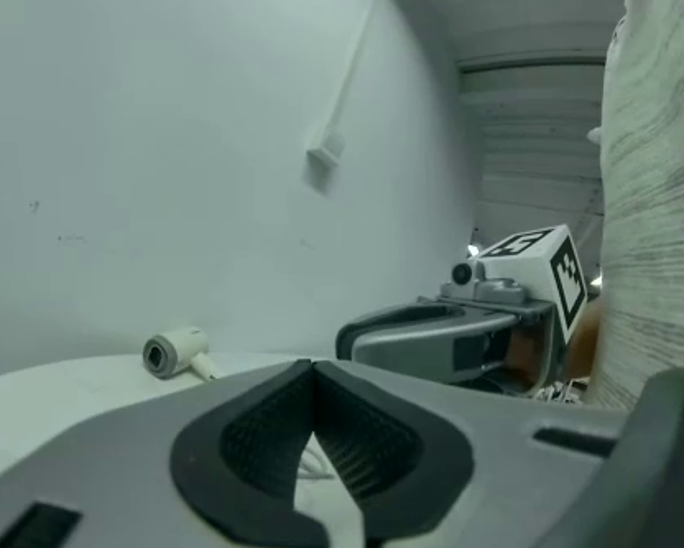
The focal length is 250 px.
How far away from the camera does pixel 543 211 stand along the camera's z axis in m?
2.704

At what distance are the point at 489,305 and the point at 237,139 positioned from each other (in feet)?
1.683

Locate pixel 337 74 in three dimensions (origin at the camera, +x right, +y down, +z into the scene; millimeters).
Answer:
(1, -567, 581)

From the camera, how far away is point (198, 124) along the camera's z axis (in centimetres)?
36.6

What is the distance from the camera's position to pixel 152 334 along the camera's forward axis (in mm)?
403

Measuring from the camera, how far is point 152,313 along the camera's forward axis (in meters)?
0.397

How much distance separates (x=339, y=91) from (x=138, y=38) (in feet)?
1.713

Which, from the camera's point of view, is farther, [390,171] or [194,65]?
[390,171]

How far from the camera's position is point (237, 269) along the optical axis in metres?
0.522

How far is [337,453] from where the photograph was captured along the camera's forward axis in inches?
3.71

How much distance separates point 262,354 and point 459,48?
6.500 feet

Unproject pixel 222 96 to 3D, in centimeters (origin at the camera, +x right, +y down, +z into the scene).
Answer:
(-23.1, -34.9, 38.1)

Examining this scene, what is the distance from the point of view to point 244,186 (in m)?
0.480

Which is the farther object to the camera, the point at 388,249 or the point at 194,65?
the point at 388,249

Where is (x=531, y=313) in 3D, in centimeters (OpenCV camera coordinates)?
(11.2, 2.5, 13.1)

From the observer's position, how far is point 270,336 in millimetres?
648

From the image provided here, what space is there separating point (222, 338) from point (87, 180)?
1.393ft

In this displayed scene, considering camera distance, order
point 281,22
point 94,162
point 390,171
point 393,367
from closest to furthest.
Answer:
point 393,367 → point 94,162 → point 281,22 → point 390,171

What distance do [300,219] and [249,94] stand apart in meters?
0.324

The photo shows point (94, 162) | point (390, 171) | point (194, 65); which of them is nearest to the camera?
point (94, 162)

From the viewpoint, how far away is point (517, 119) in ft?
5.317

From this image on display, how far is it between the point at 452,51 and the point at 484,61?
21.7 cm

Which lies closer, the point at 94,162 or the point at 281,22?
the point at 94,162
